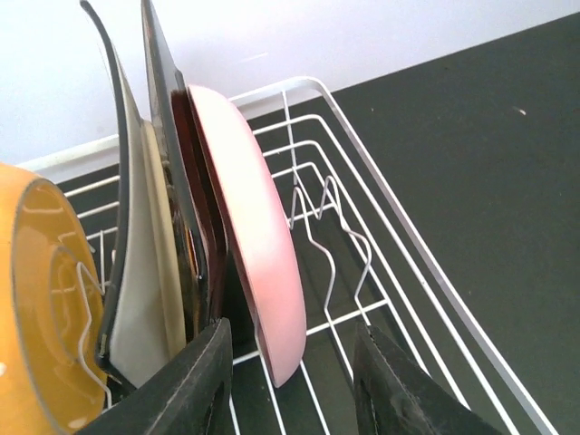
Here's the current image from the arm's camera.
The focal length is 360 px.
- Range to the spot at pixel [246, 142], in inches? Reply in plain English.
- It's roughly 6.8 inches from the lens.
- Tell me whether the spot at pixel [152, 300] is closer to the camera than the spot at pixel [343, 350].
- Yes
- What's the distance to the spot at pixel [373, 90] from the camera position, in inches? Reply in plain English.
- Its depth is about 18.7 inches.
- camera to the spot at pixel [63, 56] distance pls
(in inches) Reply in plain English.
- I'd estimate 13.5 inches.
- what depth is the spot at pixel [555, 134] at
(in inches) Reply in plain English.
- Somewhere near 15.7 inches.
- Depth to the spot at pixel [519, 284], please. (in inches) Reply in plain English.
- 12.2 inches.
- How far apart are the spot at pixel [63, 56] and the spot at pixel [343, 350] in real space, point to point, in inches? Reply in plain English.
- Around 14.9 inches, point to point.
